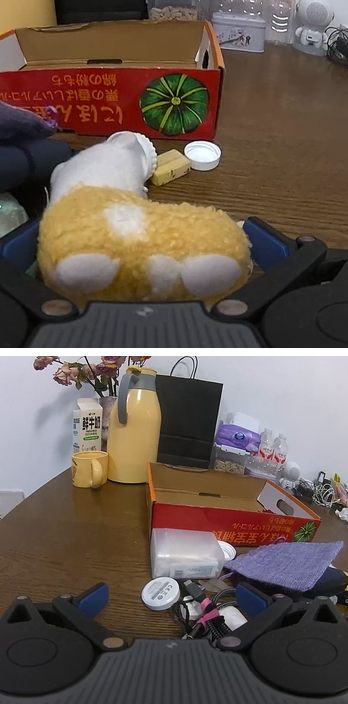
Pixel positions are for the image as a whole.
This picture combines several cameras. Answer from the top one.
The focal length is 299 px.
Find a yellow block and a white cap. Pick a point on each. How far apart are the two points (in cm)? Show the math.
Yellow block: at (170, 167), depth ≈ 22.1 cm
White cap: at (202, 155), depth ≈ 23.4 cm
Offset in the image plane ≈ 2.8 cm
Depth offset = 23.4 − 22.1 = 1.3 cm
Distance = √(offset in the image plane² + depth offset²) = √(2.8² + 1.3²) = 3.1 cm
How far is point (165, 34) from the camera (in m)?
0.427
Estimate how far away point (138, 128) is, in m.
0.267
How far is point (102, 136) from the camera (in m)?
0.280
